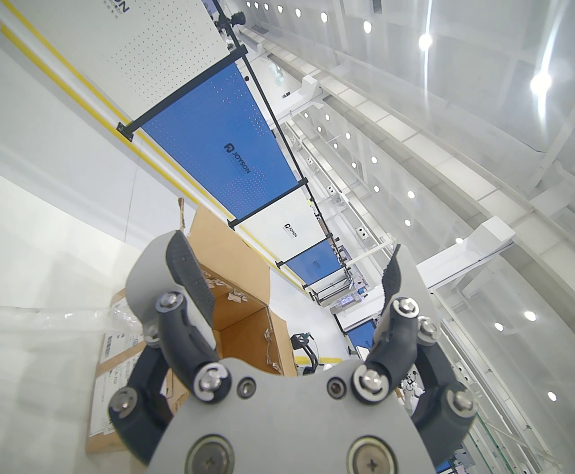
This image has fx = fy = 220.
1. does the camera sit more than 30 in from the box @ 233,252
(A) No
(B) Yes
(A)
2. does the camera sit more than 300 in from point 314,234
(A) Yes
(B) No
(B)
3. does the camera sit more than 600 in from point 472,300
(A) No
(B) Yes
(A)
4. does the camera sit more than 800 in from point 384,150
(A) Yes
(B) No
(B)
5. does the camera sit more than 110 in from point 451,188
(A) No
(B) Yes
(B)
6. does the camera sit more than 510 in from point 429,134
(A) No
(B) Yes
(A)
